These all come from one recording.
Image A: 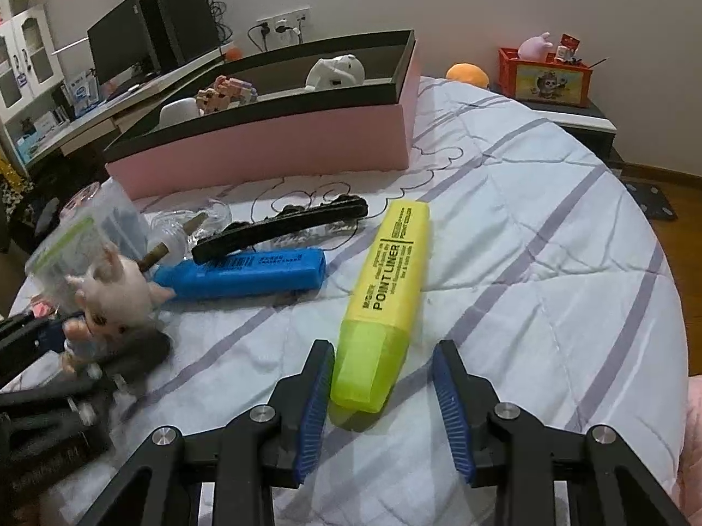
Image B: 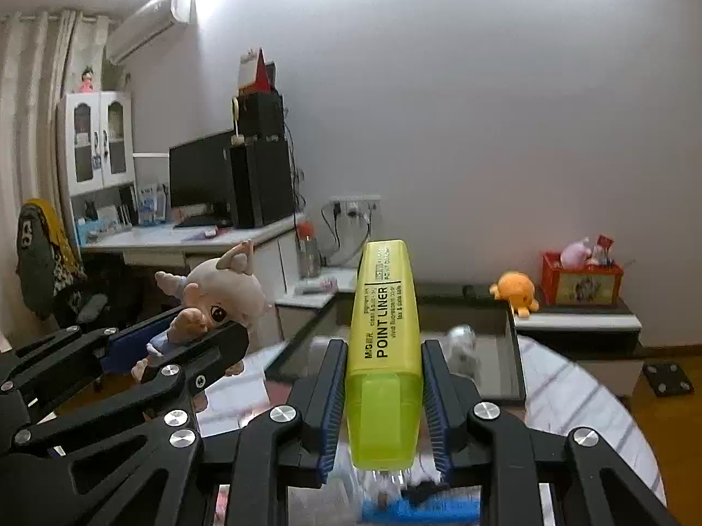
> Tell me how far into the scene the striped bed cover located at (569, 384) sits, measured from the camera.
About 350 mm.
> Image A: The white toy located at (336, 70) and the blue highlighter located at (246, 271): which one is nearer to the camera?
Should be the blue highlighter.
